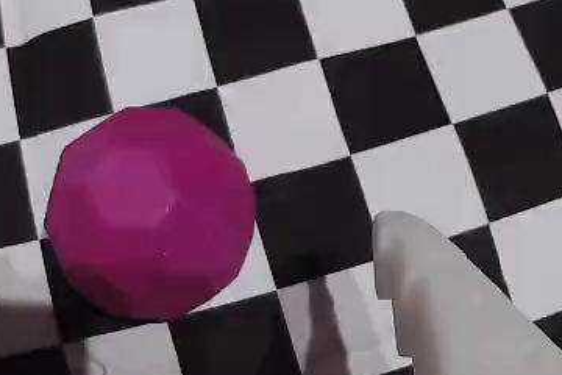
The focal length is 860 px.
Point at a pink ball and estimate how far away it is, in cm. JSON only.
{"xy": [152, 200], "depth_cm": 12.2}
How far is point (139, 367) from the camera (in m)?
0.142
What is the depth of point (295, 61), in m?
0.164
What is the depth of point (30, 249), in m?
0.149
